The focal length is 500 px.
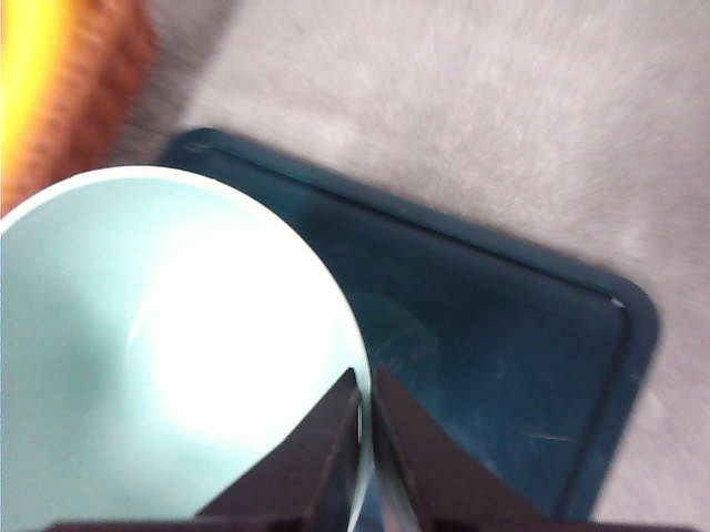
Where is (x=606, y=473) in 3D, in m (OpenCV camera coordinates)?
(0.103, 0.089, 0.214)

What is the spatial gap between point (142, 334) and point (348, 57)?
0.183 m

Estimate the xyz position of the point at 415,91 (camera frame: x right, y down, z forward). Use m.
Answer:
(0.027, -0.091, 0.264)

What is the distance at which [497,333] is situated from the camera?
0.764 ft

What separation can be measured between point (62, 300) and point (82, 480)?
0.056 m

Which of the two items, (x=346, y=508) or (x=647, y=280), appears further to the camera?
(x=647, y=280)

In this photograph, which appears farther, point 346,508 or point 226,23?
point 226,23

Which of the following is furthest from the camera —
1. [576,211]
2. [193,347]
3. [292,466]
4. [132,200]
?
[576,211]

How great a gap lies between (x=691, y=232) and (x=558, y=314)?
2.79 inches

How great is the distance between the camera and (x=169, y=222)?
0.150 metres

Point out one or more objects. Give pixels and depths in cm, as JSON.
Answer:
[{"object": "bowl", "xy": [168, 355], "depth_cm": 17.4}, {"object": "tray", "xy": [499, 334], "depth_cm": 23.3}]

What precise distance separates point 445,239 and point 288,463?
179 millimetres

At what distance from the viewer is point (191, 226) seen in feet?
0.500

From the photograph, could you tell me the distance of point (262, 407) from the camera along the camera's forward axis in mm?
168

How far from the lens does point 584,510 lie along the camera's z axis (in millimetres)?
213

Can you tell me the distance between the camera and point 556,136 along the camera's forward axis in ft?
0.810

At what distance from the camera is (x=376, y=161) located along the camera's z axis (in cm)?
26.1

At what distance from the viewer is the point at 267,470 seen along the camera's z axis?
7.8cm
